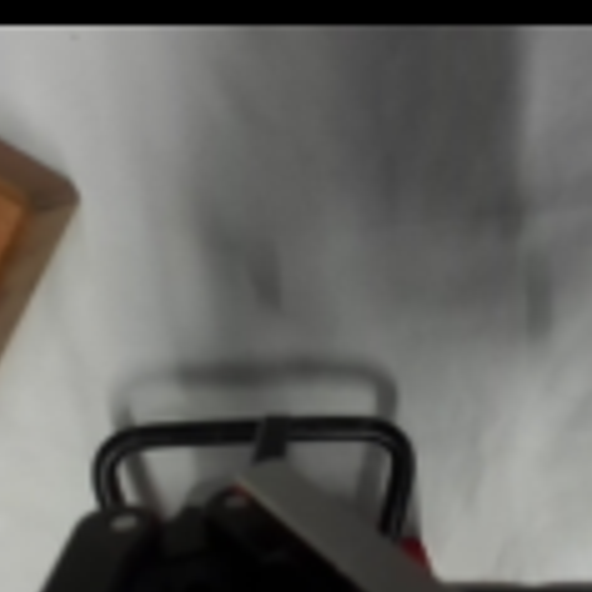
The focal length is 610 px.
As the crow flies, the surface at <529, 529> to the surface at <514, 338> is 8.3 centimetres.
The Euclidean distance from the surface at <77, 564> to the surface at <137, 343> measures 13.8 centimetres.
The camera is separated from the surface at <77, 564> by 9.0 centimetres.
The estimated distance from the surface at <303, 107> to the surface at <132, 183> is 6.2 centimetres.
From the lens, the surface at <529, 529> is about 23.7 centimetres away.
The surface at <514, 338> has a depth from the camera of 22.0 centimetres.
